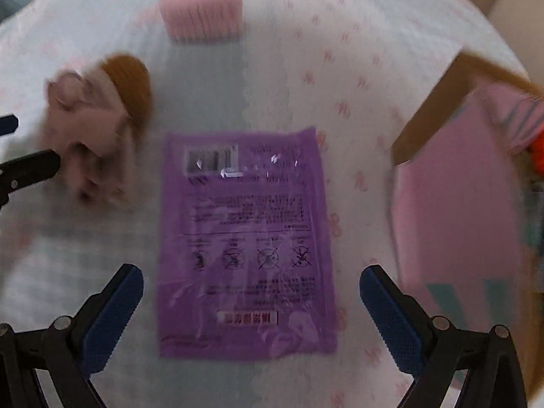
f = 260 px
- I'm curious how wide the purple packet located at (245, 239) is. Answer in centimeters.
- 10.3 centimeters.
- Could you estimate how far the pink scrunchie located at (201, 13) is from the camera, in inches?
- 7.2 inches.
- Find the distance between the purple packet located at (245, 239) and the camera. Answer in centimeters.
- 14.9 centimeters.
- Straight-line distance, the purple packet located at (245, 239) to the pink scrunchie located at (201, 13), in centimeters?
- 19.2 centimeters.
